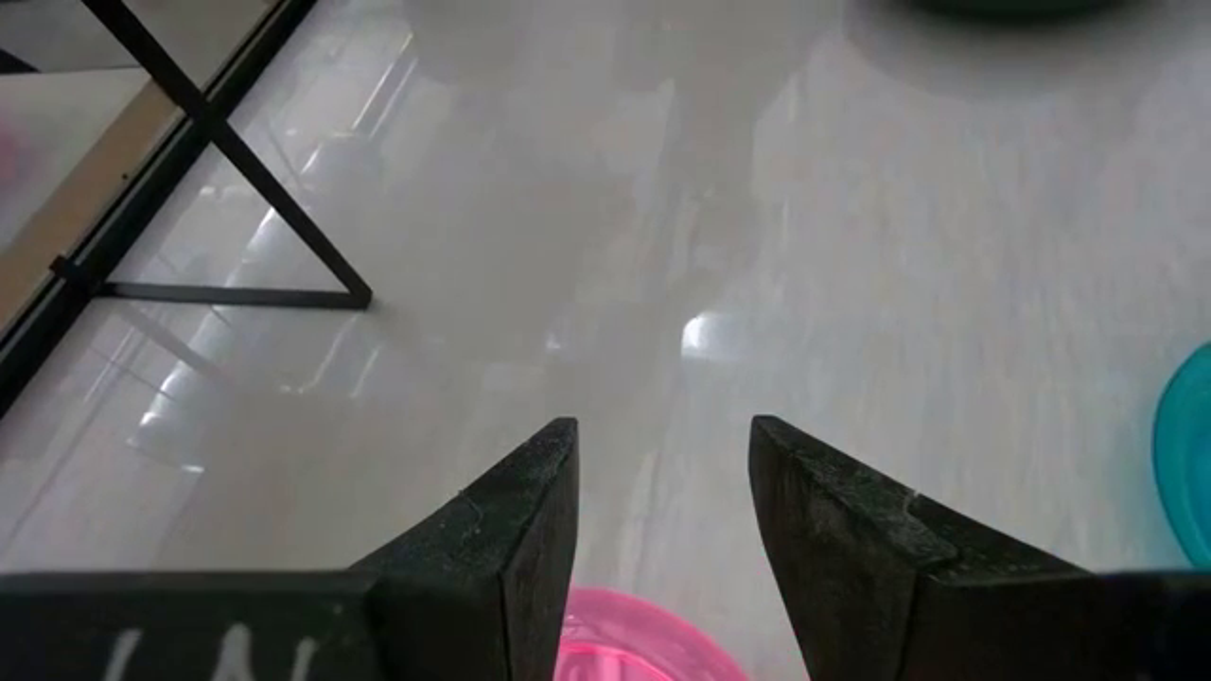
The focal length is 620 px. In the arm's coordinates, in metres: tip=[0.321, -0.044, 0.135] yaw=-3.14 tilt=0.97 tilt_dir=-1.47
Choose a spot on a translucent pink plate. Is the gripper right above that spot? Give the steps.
Translucent pink plate: at (629, 642)
Spot straight below the gripper: (695, 617)
Gap right in the picture ≈ -0.024 m
Gap up in the picture ≈ -0.008 m
Picture right, in the arm's axes = (cos(yaw), sin(yaw)) = (cos(-3.14), sin(-3.14)) = (-1.000, -0.002)
Picture up, in the arm's axes = (-sin(yaw), cos(yaw)) = (0.002, -1.000)
Move = gap right × picture right + gap up × picture up = -0.024 × (-1.000, -0.002) + (-0.008) × (0.002, -1.000) = (0.024, 0.008) m
Target = tip + move = (0.321, -0.044) + (0.024, 0.008) = (0.345, -0.036) m
Distance to move = √(0.024² + 0.008²) = 0.025 m
Lined up (within 0.02 m)? 0.025 ≥ 0.02, so no
